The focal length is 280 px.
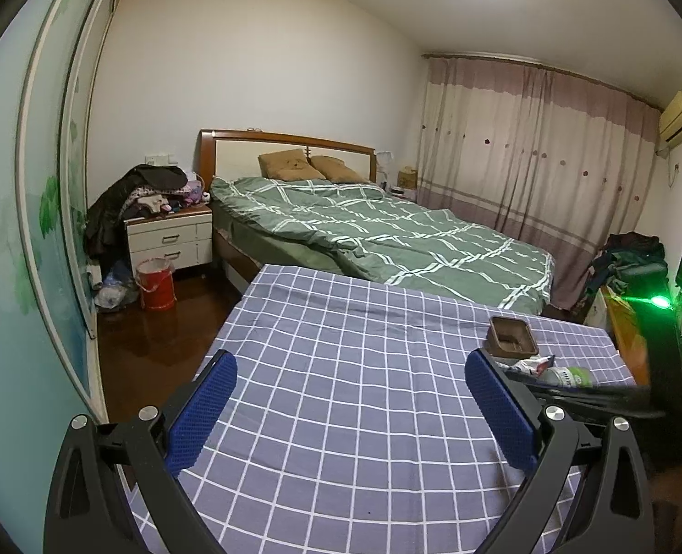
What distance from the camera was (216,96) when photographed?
1636 millimetres

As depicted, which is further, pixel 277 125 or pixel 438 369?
pixel 277 125

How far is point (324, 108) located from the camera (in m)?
2.30

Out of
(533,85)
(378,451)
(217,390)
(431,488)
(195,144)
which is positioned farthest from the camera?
(533,85)

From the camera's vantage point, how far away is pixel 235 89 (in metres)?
1.70

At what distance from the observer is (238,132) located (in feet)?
6.07

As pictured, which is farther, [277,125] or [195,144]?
[277,125]

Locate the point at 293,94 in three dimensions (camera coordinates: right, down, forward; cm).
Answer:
(-42.1, -157.4, 203.7)

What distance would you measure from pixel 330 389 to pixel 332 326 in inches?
3.89

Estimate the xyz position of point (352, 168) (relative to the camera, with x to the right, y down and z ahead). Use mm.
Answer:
(113, -1123, 2767)

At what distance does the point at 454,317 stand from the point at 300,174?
1.95 meters

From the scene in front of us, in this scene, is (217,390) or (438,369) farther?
(438,369)

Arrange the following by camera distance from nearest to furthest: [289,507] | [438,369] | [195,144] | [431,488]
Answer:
1. [289,507]
2. [431,488]
3. [438,369]
4. [195,144]

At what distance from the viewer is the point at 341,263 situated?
3.435 ft

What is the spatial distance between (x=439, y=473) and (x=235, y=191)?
1.91 m

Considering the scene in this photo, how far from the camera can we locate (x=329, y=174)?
90.96 inches

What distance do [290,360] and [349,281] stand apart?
6.48 inches

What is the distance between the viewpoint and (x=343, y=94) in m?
2.36

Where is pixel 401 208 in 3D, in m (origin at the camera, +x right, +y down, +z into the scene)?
(0.475, -0.537, 2.135)

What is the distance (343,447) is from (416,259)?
101.5 cm

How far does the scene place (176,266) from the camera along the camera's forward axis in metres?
1.60

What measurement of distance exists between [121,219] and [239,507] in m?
1.74

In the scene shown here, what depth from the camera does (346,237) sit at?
1150 millimetres
